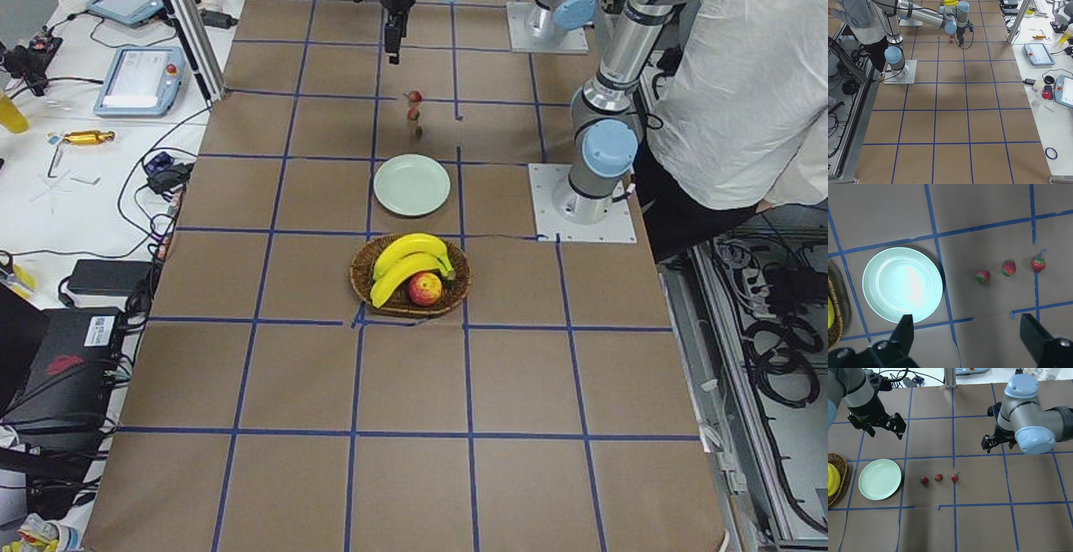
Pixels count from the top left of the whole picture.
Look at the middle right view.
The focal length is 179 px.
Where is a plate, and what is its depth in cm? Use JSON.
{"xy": [902, 284], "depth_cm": 45.9}
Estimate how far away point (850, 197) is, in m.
0.408
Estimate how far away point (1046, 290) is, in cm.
47.6
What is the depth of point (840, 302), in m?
0.474
